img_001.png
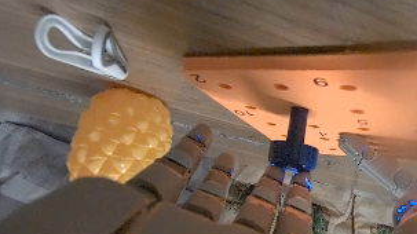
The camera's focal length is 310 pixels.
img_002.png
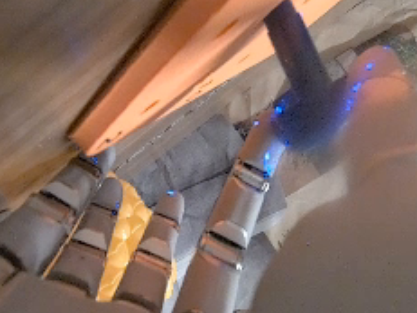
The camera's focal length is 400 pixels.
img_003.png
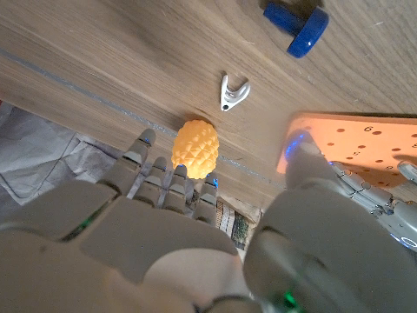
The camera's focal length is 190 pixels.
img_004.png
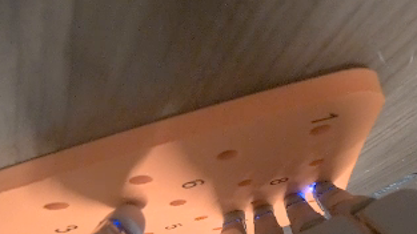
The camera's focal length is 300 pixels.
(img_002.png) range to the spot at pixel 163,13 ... 11.1 centimetres
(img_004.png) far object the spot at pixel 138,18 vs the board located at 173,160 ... the board located at 173,160
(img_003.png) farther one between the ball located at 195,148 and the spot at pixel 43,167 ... the spot at pixel 43,167
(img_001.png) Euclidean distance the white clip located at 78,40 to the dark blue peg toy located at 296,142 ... 14.1 centimetres
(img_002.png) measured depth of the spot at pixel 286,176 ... 60.0 centimetres
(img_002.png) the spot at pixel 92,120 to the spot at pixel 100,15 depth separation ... 4.8 centimetres
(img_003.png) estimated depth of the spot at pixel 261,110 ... 30.2 centimetres
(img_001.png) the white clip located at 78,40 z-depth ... 20.5 centimetres
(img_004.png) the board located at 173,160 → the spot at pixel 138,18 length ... 4.0 centimetres
